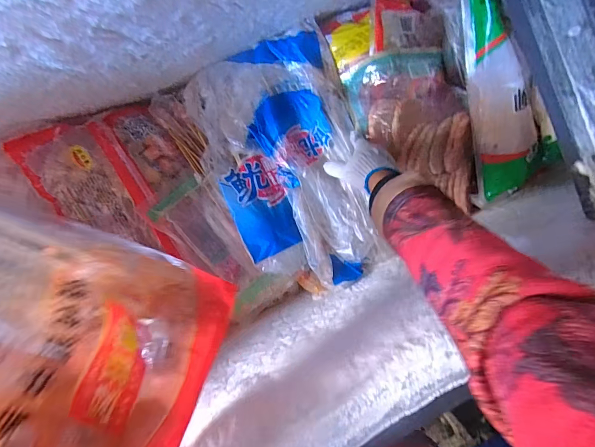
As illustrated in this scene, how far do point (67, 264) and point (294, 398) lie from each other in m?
0.256

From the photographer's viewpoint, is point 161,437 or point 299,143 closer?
point 161,437

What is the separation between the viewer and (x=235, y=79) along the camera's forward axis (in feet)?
2.047

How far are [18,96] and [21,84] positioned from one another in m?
0.034

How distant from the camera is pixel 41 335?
24.7cm

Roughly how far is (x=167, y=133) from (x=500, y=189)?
1.959 feet

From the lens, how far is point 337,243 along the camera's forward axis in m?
0.615

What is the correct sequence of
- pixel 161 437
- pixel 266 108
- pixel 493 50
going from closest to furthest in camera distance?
pixel 161 437 → pixel 493 50 → pixel 266 108

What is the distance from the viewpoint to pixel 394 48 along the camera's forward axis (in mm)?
589

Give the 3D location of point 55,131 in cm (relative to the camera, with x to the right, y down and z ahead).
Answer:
(-38.1, -14.5, 54.4)

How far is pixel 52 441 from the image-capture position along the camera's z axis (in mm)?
249

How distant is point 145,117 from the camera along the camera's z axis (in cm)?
61.3

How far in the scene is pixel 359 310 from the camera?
0.486 metres

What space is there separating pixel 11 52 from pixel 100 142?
0.194 meters

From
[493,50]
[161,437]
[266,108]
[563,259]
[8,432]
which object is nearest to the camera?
[8,432]

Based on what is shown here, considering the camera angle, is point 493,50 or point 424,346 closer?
point 424,346

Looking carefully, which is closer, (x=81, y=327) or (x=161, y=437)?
(x=81, y=327)

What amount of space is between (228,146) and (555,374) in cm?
54.2

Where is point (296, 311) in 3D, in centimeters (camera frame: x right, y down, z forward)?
(-0.2, 15.5, 61.4)

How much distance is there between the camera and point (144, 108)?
0.622 metres

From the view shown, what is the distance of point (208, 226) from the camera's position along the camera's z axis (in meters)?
0.629

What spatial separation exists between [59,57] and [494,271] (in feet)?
1.713

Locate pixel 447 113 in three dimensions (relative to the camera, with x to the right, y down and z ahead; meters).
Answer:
(0.279, -0.204, 0.644)
